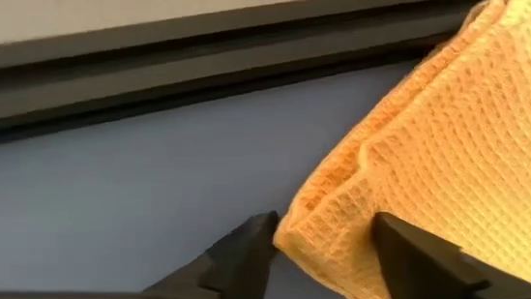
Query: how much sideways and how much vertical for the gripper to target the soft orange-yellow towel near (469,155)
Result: Right 2.1 in, then up 1.0 in.
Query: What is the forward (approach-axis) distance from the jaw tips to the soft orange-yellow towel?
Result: 0.5 in.
